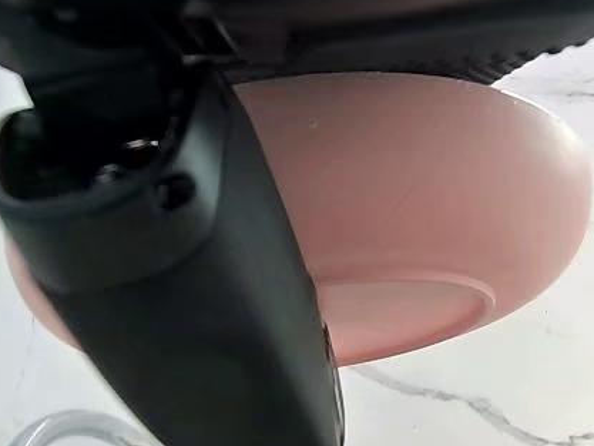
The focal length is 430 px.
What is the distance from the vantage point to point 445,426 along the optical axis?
1.431 feet

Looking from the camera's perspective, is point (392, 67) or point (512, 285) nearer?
point (392, 67)

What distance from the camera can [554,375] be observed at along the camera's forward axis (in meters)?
0.43

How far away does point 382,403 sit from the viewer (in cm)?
46.0

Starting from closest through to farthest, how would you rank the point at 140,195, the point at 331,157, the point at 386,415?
the point at 140,195
the point at 331,157
the point at 386,415

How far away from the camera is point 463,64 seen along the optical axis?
65 mm

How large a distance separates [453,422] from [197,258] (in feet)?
1.53

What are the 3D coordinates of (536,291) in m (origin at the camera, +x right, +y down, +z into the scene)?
(0.058, 0.017, 0.100)

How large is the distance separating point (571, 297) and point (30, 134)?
524mm

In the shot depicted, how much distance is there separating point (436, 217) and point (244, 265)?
0.04 metres

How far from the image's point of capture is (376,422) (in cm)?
45.5

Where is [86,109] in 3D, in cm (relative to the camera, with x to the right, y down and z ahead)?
(-2.6, -1.4, 5.6)

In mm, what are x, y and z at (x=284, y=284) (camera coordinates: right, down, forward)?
(-2, 9, 64)

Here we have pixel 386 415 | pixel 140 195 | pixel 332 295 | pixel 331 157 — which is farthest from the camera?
pixel 386 415

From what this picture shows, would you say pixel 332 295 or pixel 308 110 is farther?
pixel 332 295

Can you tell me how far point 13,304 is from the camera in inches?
23.70

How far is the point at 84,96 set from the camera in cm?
5.5

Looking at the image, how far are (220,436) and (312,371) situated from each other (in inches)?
0.66

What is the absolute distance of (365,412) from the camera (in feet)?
1.51

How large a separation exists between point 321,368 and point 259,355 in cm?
1.5

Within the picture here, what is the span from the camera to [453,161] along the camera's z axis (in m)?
0.08

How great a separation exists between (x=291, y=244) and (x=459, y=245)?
0.117 feet

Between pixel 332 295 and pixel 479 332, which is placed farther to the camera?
pixel 479 332
